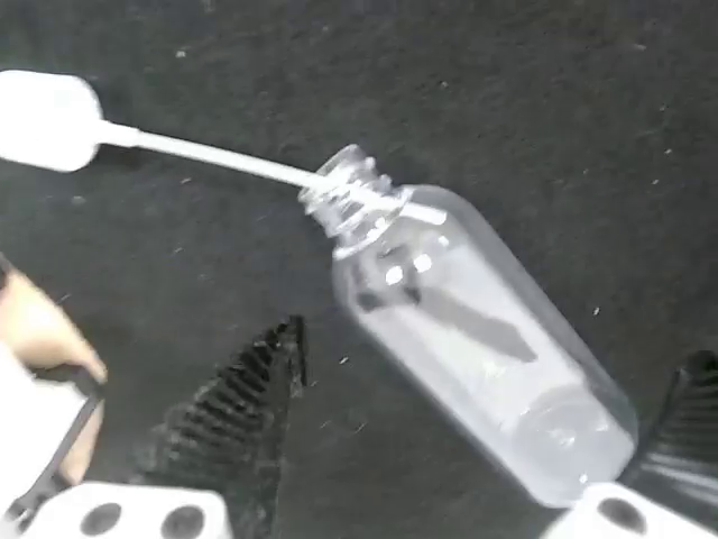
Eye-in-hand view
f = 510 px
1. Estimate the camera's range to the bare bottle near (470, 337). (Unit: mm)
Its depth is about 161 millimeters.
2. Say whether the point at (240, 403) sits closer to the lens than the point at (116, 168) does. Reply YES or NO.
YES
3. How far is the point at (493, 426) from where the picture was taken? (Unit: mm)
Close to 178 millimeters.
